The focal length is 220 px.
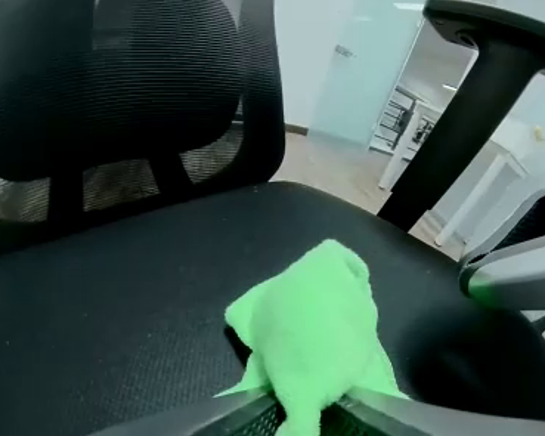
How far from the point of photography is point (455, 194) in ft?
5.502

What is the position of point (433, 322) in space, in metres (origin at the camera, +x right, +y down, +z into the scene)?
(0.117, 0.071, 0.123)

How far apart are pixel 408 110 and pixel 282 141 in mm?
3471

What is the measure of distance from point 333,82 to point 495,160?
1960 mm

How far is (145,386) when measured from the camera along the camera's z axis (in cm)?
8.7

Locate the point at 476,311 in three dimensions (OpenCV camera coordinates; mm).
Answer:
(172, 69, 130)

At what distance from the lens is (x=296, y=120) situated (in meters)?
2.628

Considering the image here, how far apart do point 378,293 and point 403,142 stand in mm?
2002

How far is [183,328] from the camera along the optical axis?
120 mm

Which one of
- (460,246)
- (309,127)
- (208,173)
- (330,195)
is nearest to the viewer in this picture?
(330,195)

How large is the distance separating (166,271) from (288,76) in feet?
8.742

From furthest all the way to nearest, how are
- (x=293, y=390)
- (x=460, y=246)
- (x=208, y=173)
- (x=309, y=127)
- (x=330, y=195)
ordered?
(x=309, y=127), (x=460, y=246), (x=208, y=173), (x=330, y=195), (x=293, y=390)

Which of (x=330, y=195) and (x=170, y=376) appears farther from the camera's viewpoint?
(x=330, y=195)

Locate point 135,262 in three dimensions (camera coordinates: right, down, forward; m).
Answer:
(-0.110, 0.030, 0.164)

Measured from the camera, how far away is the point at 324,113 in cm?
263.6

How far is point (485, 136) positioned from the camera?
174 mm

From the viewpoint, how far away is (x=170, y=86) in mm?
255

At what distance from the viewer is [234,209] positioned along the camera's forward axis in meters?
0.249

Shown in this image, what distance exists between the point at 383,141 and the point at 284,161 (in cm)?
215.1

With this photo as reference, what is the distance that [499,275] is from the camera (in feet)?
0.204

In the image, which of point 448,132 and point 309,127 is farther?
point 309,127

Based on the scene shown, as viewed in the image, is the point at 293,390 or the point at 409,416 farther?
the point at 293,390

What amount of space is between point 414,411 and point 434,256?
0.186m
